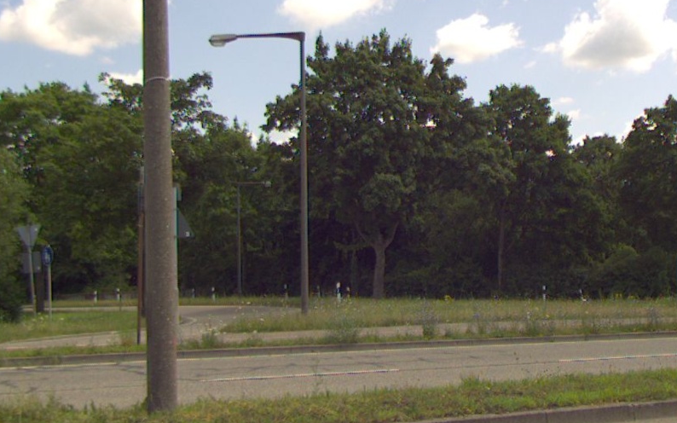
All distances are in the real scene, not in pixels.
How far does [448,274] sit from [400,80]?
17.5m

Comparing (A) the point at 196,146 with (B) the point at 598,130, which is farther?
(B) the point at 598,130

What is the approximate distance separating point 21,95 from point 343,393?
166ft

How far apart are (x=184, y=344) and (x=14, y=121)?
40998mm

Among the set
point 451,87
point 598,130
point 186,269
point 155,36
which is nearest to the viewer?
point 155,36

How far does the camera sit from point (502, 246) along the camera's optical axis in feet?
189

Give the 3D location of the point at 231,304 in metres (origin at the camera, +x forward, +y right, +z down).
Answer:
(22.00, -2.73, 2.34)

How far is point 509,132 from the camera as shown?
172 ft

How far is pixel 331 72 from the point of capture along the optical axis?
44.7 m

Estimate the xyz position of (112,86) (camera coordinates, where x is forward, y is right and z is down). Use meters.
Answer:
(36.27, -9.33, -4.96)

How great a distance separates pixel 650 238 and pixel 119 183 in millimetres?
42194

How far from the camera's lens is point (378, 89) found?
42.7 meters

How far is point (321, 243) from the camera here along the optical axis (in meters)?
68.1

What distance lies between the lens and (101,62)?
35.7 m

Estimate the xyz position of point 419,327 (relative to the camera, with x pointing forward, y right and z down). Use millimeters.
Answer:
(17264, 1702, 2314)

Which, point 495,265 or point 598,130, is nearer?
point 495,265

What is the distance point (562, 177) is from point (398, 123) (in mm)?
14760

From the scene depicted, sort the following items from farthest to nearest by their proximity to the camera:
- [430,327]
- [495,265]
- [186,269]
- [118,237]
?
[186,269]
[495,265]
[118,237]
[430,327]

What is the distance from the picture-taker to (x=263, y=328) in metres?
18.0

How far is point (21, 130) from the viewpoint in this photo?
181 feet

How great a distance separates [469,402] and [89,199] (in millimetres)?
27447

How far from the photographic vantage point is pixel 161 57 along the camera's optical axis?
22.1ft

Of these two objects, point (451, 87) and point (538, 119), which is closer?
point (451, 87)
